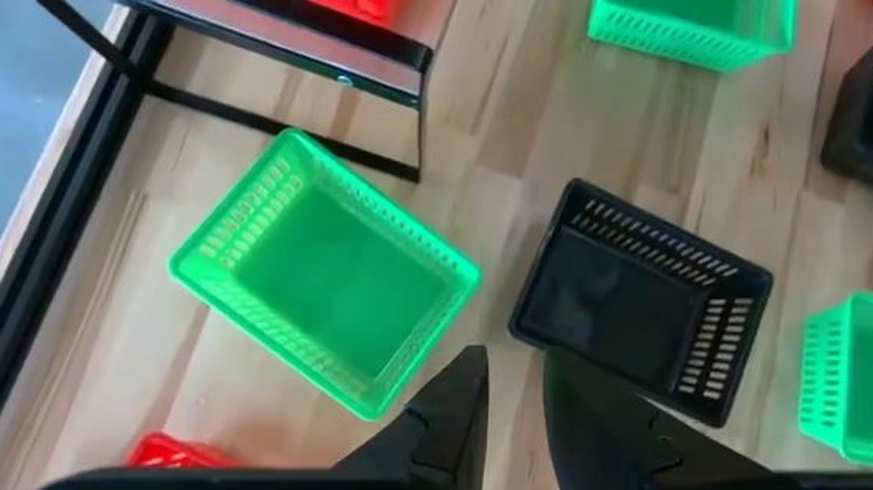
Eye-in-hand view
Input: how far is the green basket at x=341, y=284 off the gripper centerline, left or right, in centimeters? Roughly is fine.
Output: left: 11
Input: What forward distance along the approach axis separates the fingertips from the green basket at x=341, y=284, in centimeters? Roughly is fine.
Output: 23
Input: Quick sanity check: is the black basket at x=641, y=296 closer than 22 centimetres to the end effector tips?
Output: No.
